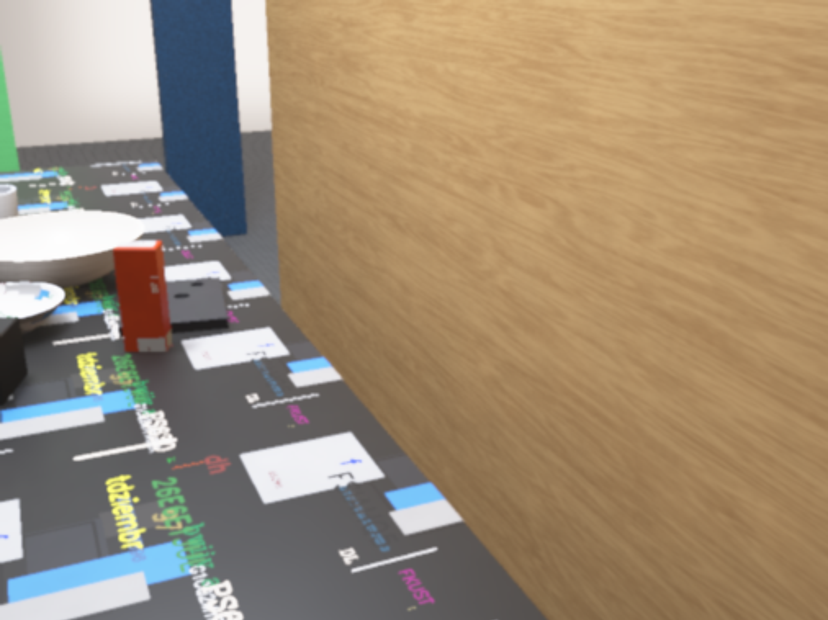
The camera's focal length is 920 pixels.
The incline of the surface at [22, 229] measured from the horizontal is 58°.
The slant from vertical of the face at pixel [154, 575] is 90°.
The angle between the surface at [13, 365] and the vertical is 0°.
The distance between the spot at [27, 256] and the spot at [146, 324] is 30cm.
